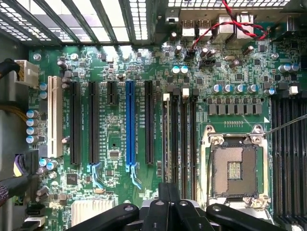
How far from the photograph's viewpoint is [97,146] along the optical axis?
0.21 m

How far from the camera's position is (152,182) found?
0.21 metres

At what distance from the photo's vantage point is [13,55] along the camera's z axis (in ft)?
0.65

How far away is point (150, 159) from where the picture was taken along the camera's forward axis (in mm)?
205

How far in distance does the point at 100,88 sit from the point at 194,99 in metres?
0.11

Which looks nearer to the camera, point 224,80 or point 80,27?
point 80,27

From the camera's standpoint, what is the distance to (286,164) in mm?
211

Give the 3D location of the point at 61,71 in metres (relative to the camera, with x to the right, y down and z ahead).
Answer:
(-0.104, -0.052, 0.212)

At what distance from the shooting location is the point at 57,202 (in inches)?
8.24

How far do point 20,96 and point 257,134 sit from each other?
0.875ft

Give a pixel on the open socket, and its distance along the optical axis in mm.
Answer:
[235,168], 213 mm

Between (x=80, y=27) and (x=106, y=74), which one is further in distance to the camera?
(x=106, y=74)

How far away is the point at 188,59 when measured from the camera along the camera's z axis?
21.5cm

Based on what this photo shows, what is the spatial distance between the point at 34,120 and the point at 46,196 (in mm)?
86

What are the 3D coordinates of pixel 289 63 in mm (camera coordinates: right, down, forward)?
(158, -62, 216)

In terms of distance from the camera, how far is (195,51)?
198 mm

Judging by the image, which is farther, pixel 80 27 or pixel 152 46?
pixel 152 46

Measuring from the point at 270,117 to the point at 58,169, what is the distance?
248 mm
